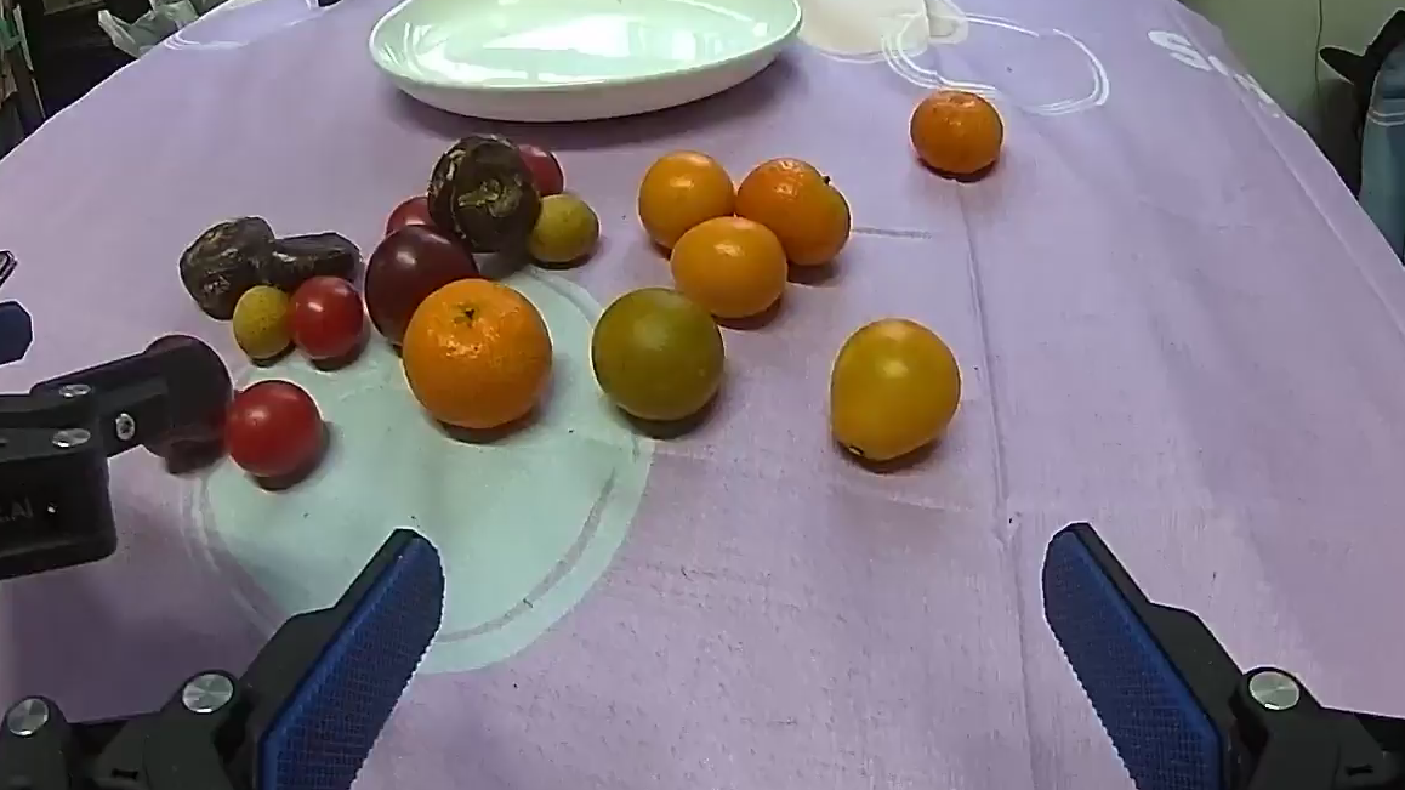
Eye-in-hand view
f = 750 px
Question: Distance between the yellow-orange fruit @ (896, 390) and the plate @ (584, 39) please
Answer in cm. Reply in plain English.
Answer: The distance separating the yellow-orange fruit @ (896, 390) and the plate @ (584, 39) is roughly 33.9 cm.

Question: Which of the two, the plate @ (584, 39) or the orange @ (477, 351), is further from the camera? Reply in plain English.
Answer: Between the plate @ (584, 39) and the orange @ (477, 351), the object deeper in the scene is the plate.

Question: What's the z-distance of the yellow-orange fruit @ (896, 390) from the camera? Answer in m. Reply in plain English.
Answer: From where the picture was taken, the yellow-orange fruit @ (896, 390) is about 0.200 m away.

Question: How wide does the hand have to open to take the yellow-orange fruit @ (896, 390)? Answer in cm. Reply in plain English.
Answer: A gripper closing on the yellow-orange fruit @ (896, 390) needs an opening of about 3.8 cm.

